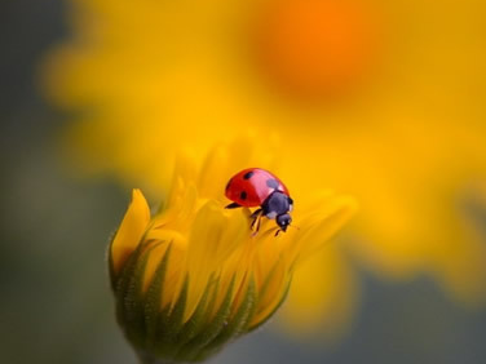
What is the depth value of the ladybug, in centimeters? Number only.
14.1
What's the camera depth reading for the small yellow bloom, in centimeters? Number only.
14.0
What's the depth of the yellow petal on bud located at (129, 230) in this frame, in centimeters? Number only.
13.9
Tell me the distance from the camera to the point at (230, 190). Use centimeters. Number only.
14.0
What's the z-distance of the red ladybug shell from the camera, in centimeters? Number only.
14.0
